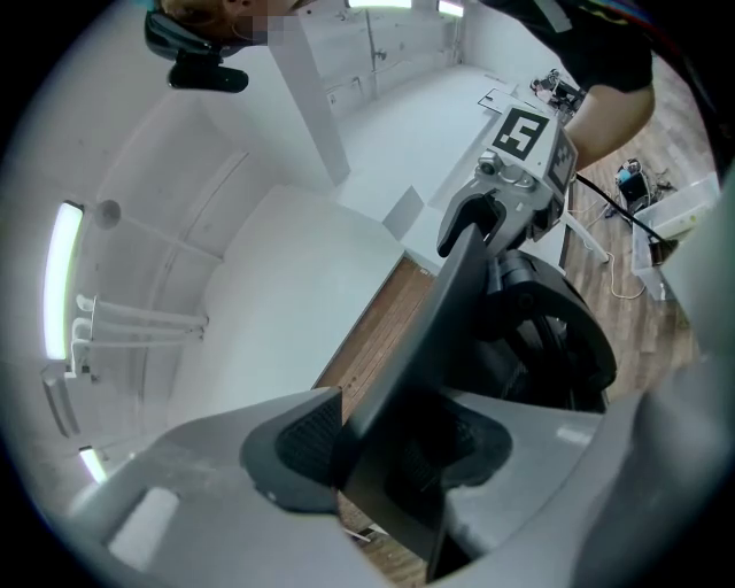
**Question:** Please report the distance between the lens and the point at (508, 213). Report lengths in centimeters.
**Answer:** 15.6 centimeters from the camera.

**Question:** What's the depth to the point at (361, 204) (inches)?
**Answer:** Maybe 45.6 inches.

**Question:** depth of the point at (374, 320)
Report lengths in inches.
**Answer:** Maybe 53.6 inches.

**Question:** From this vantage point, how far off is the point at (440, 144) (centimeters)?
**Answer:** It's 140.0 centimeters away.

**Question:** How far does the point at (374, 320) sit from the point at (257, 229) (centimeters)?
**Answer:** It's about 148.0 centimeters.

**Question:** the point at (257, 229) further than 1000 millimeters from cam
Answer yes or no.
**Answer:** Yes

